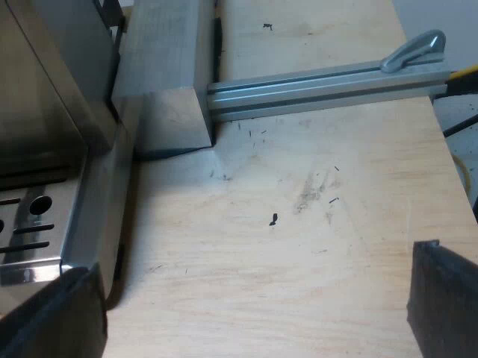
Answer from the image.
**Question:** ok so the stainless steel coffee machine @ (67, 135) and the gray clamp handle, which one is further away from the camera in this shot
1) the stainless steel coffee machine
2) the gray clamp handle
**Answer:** 2

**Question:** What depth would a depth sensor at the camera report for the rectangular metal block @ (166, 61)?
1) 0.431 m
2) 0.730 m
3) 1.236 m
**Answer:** 1

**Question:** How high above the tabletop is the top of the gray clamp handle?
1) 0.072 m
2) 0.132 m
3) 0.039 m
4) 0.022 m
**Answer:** 3

